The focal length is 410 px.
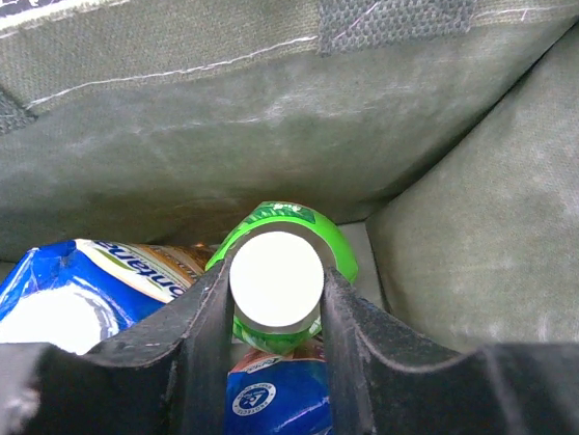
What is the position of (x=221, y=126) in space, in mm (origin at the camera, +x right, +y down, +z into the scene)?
(-21, -28, 123)

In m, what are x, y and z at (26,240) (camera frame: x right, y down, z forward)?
(-0.116, 0.010, 0.176)

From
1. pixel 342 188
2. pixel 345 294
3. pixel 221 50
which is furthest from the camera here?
pixel 342 188

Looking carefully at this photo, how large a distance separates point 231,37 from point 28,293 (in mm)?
99

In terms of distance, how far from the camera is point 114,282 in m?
0.147

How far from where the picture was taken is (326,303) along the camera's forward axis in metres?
0.133

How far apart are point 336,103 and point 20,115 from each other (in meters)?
0.085

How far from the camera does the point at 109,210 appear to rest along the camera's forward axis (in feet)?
0.595

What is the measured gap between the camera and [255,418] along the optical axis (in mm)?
126

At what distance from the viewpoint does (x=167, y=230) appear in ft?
0.796

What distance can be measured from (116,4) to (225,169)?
0.300 feet

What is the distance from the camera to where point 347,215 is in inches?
12.20

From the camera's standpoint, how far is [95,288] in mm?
138

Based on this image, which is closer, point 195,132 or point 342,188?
point 195,132

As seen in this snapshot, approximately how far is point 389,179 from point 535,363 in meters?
0.198

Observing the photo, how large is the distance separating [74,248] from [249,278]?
0.221 ft

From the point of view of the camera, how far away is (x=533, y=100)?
140 millimetres

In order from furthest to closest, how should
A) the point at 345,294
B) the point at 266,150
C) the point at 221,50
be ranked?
the point at 266,150 > the point at 345,294 > the point at 221,50

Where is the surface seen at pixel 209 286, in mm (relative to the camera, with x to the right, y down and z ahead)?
(-23, 20, 118)

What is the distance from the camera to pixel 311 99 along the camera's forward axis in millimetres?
120

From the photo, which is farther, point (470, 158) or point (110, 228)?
point (110, 228)

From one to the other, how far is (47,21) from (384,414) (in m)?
0.089

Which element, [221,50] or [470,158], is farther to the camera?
[470,158]
